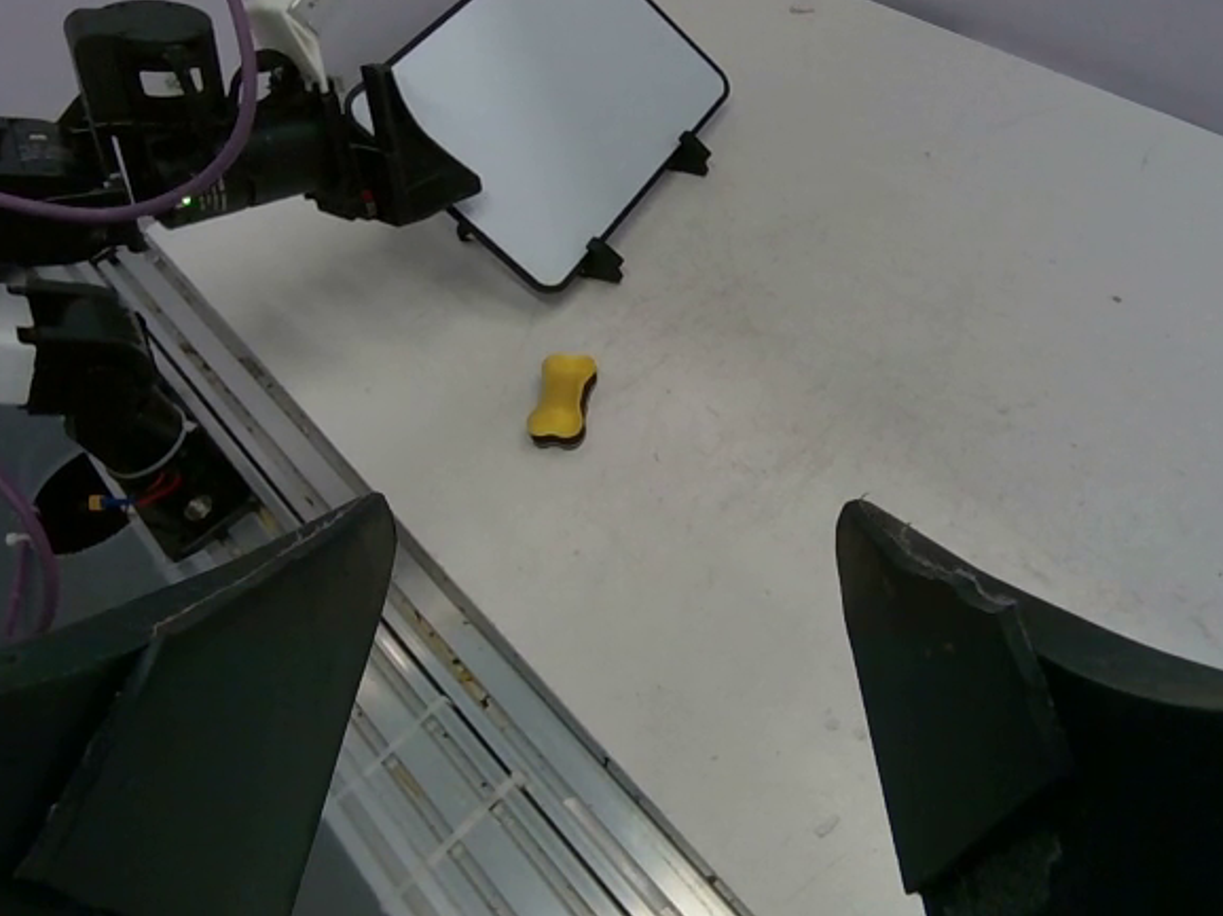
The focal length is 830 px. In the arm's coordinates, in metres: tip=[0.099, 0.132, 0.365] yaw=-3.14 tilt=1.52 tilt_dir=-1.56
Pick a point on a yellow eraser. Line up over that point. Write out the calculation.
Yellow eraser: pixel (555, 422)
Where the gripper would land: (719, 852)
Error right in the picture ≈ -0.102 m
Error up in the picture ≈ 0.269 m
Picture right, in the arm's axes = (cos(yaw), sin(yaw)) = (cos(-3.14), sin(-3.14)) = (-1.000, -0.002)
Picture up, in the arm's axes = (-sin(yaw), cos(yaw)) = (0.002, -1.000)
Move = error right · picture right + error up · picture up = -0.102 · (-1.000, -0.002) + 0.269 · (0.002, -1.000) = (0.103, -0.269) m
Goal = tip + move = (0.099, 0.132) + (0.103, -0.269) = (0.202, -0.137) m
Length of the move = √(0.103² + (-0.269)²) = 0.288 m
Lined up before the move (within 0.02 m)? 0.288 ≥ 0.02, so no
